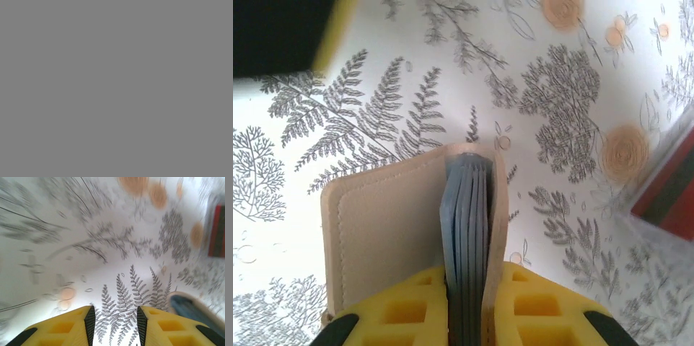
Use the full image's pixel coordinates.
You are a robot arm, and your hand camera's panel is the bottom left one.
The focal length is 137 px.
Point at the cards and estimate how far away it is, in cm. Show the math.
Position in the image: (216, 231)
Edge pixels: (216, 205), (216, 256)
Span in the image = 256 - 205 = 51 px
Actual span ~ 8.3 cm
Distance from the camera = focal length * actual span / span in the image = 137 * 8.3 / 51 = 22.3 cm
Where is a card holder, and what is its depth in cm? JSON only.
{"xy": [190, 307], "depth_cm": 12.8}
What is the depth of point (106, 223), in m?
0.126
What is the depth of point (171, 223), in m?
0.178
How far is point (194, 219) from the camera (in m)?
0.207
